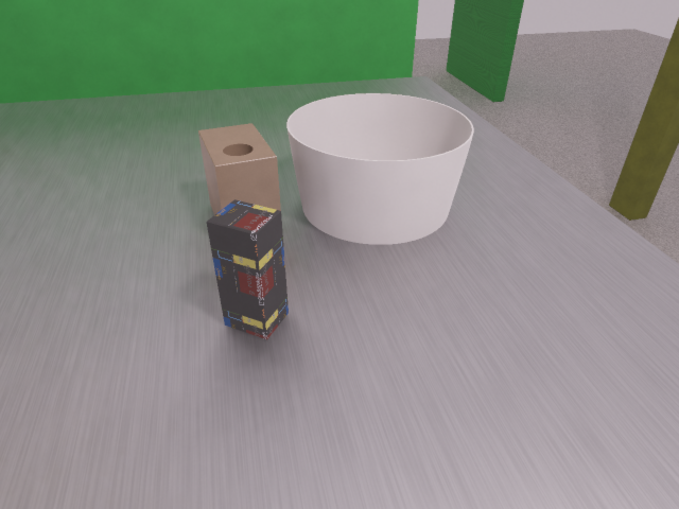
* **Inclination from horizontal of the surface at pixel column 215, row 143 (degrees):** 0°
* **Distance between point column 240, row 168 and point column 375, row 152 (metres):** 0.19 metres
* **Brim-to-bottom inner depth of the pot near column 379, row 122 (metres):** 0.08 metres
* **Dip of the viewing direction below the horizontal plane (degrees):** 35°
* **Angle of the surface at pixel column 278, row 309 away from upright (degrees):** 0°
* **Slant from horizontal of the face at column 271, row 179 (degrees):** 90°
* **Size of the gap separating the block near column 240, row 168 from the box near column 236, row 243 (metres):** 0.08 metres
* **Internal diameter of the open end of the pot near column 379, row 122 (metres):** 0.16 metres
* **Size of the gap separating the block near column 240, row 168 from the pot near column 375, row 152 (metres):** 0.02 metres
